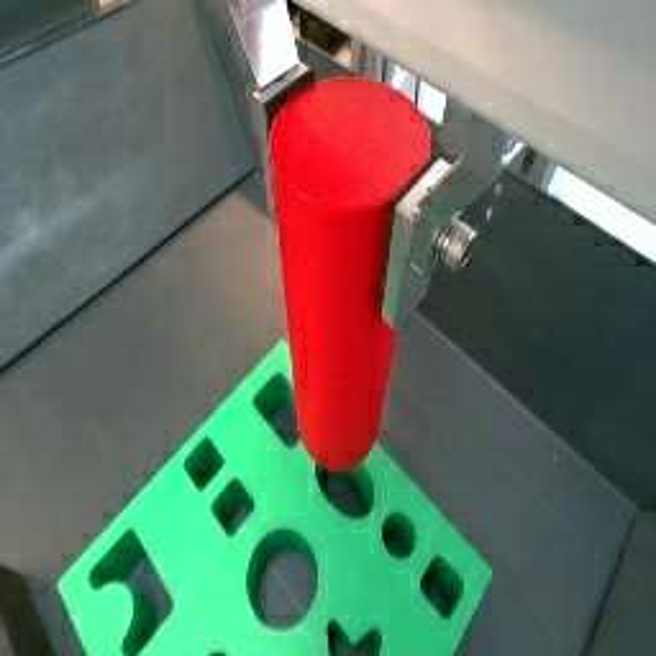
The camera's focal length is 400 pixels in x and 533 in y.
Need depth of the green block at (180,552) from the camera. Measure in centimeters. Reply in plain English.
Looks like 30.2 centimeters.
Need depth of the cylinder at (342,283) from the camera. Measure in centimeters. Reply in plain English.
Looks like 12.9 centimeters.
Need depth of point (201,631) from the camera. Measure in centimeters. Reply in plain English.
Looks like 27.8 centimeters.
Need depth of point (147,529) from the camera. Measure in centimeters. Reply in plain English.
Looks like 30.9 centimeters.
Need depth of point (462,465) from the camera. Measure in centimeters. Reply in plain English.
Looks like 38.3 centimeters.
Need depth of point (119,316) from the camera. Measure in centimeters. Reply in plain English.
Looks like 46.9 centimeters.
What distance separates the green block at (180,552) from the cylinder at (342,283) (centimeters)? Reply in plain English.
Best guess: 24.9 centimeters.
